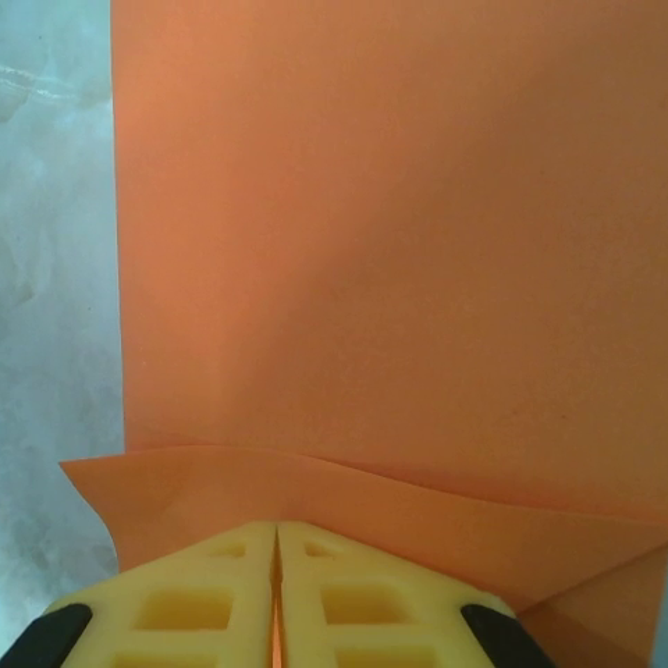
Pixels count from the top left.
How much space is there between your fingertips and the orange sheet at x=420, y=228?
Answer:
57 mm
